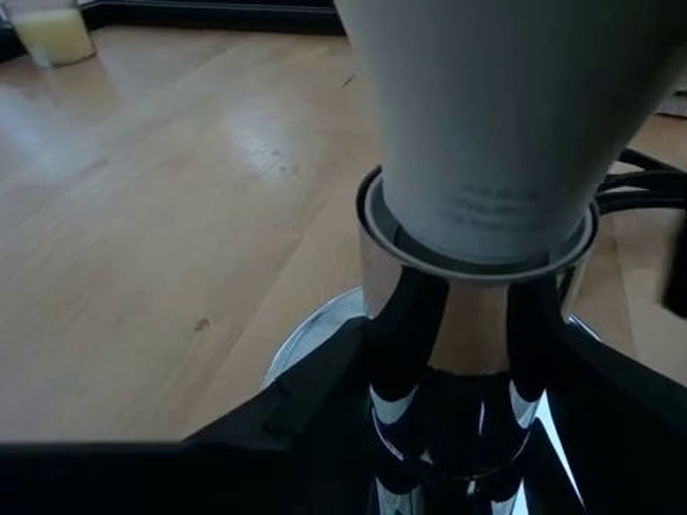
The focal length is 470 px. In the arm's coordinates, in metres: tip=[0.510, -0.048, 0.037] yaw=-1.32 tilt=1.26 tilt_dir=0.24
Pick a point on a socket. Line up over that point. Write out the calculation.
Socket: at (470, 386)
Going straight down, the gripper lands at: (444, 432)
Gap right in the picture ≈ 0.001 m
Gap up in the picture ≈ -0.021 m (measured in the arm's xy plane; from this camera angle, the point appears above the landing spot)
Picture right, in the arm's axes = (cos(yaw), sin(yaw)) = (cos(-1.32), sin(-1.32)) = (0.248, -0.969)
Picture up, in the arm's axes = (-sin(yaw), cos(yaw)) = (0.969, 0.248)
Move = gap right × picture right + gap up × picture up = 0.001 × (0.248, -0.969) + (-0.021) × (0.969, 0.248) = (-0.020, -0.006) m
Goal = tip + move = (0.510, -0.048) + (-0.020, -0.006) = (0.490, -0.054) m
Length of the move = √((-0.020)² + (-0.006)²) = 0.021 m
Lined up already (within 0.02 m)? 0.021 ≥ 0.02, so no
